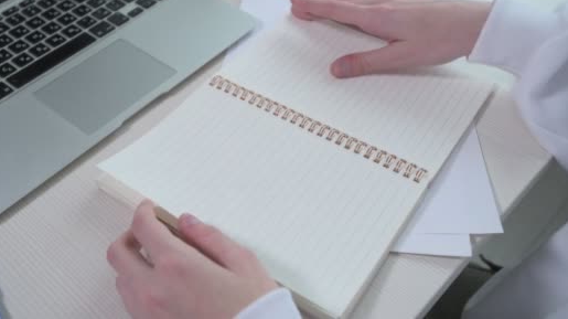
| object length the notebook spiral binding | 8.0 inches |
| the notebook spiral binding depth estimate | 26.8 inches |
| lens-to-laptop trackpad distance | 28.8 inches |
